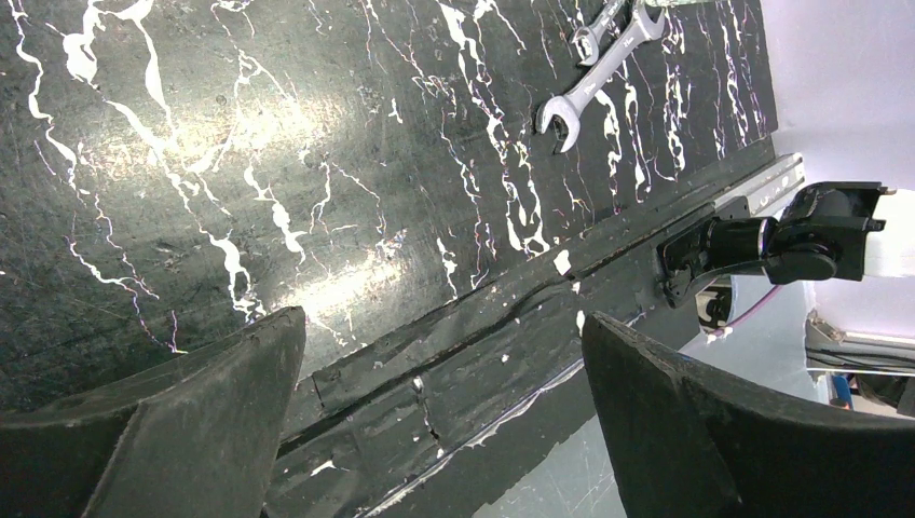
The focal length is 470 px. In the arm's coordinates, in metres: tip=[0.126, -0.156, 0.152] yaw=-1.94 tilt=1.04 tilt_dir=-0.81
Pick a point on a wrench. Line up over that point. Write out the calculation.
Wrench: pixel (563, 107)
Going straight down, the gripper lands at: (296, 296)
Error right in the picture ≈ 0.212 m
Error up in the picture ≈ 0.148 m
Picture right, in the arm's axes = (cos(yaw), sin(yaw)) = (cos(-1.94), sin(-1.94)) = (-0.361, -0.933)
Picture up, in the arm's axes = (-sin(yaw), cos(yaw)) = (0.933, -0.361)
Move = error right × picture right + error up × picture up = 0.212 × (-0.361, -0.933) + 0.148 × (0.933, -0.361) = (0.062, -0.251) m
New position = tip + move = (0.126, -0.156) + (0.062, -0.251) = (0.188, -0.407) m
Length of the move = √(0.062² + (-0.251)²) = 0.259 m
Lined up already (within 0.02 m)? 0.259 ≥ 0.02, so no
